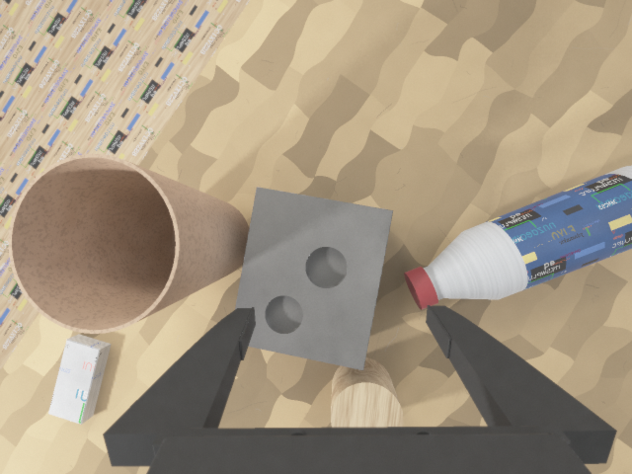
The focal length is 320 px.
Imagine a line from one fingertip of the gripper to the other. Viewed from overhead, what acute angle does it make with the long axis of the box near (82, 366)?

74 deg

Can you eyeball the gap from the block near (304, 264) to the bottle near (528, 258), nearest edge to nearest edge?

22 millimetres

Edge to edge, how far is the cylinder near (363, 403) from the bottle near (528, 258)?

59 millimetres

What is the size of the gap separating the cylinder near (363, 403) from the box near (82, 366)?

201 millimetres

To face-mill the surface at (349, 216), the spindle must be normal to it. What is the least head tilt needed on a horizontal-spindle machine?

90 deg

